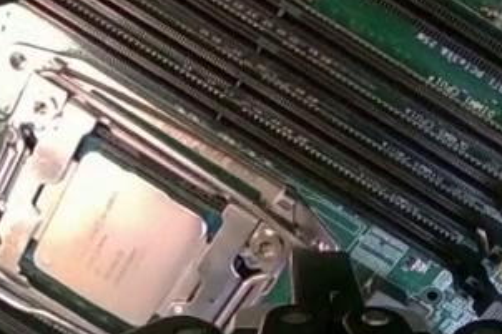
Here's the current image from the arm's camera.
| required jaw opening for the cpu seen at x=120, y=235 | 3.9 centimetres |
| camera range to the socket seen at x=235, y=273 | 17.6 centimetres |
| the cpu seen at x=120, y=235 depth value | 17.7 centimetres |
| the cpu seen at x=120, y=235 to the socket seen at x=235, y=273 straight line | 3.3 centimetres |
